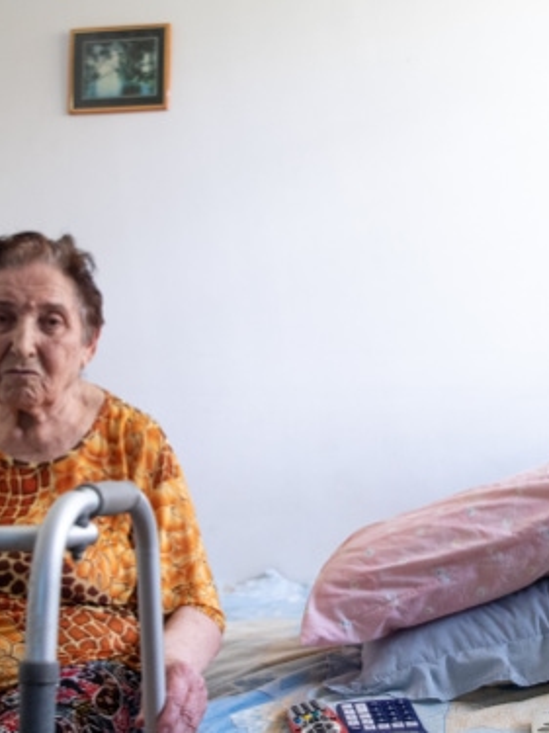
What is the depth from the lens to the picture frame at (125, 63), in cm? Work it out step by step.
Edges: (68, 68), (169, 68)
Actual span across the line of sight: about 26.5 cm
Apparent span = 169 - 68 = 101 px
Focal length: about 890 px
Distance from the camera = focal length * actual span / apparent span = 890 * 26.5 / 101 = 233.5 cm
